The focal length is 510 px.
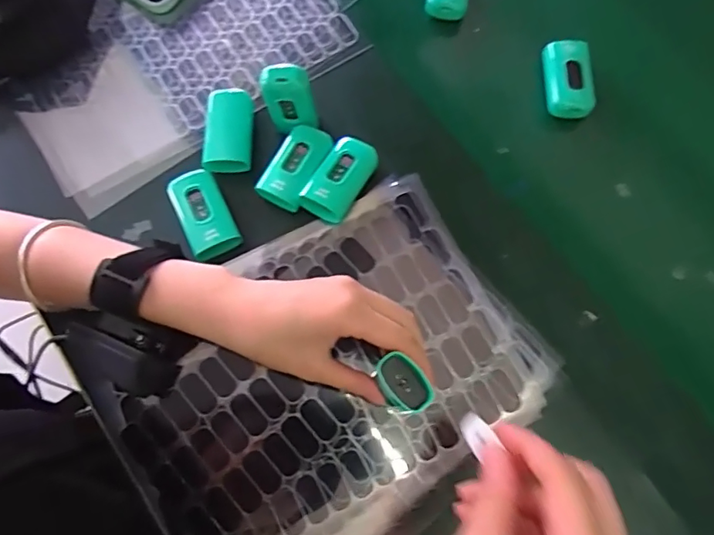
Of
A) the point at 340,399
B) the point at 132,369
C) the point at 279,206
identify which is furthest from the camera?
the point at 279,206

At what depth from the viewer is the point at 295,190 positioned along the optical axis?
385mm

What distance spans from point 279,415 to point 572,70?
0.369m

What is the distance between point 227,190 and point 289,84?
3.95 inches

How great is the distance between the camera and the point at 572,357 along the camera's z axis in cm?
37.4

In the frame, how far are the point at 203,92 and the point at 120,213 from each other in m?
0.124

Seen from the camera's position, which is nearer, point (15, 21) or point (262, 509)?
point (262, 509)

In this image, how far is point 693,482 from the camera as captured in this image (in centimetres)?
35.2

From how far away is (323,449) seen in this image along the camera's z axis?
34.6 cm

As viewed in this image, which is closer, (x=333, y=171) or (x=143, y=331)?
(x=143, y=331)

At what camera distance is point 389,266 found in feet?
1.244

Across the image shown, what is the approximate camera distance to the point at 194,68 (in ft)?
1.441

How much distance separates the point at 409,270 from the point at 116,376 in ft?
0.695

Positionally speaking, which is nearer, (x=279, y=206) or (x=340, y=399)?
(x=340, y=399)

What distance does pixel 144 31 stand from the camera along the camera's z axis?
0.449 m

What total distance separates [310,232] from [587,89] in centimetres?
26.3

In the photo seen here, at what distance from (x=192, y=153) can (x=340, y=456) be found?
0.879 ft

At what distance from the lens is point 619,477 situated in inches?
13.37

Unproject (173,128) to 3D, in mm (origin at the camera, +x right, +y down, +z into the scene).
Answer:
(-156, -118, 429)

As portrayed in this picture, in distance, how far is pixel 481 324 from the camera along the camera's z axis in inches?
14.45

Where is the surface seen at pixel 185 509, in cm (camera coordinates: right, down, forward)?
(-11.2, 15.8, 33.0)

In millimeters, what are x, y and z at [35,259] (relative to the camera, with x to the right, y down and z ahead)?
(-211, -5, 332)

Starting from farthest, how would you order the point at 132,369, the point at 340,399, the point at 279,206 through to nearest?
the point at 279,206 → the point at 340,399 → the point at 132,369
